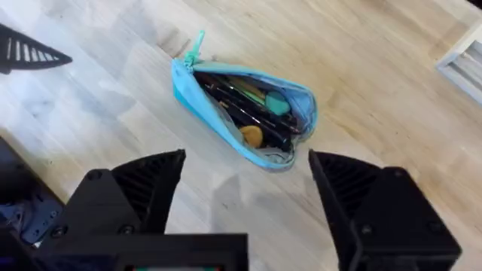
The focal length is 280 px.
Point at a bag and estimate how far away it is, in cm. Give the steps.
Pixel: (241, 113)
Endpoints: (171, 66), (306, 139)
Apparent span = sqrt((306 - 171)^2 + (139 - 66)^2) = 153 px
Physical span ≈ 23.2 cm
Depth = focal length * physical span / apparent span = 280 * 23.2 / 153 = 42.5 cm
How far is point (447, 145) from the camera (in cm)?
42.3
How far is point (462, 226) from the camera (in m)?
0.400
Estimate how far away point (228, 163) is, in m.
0.434
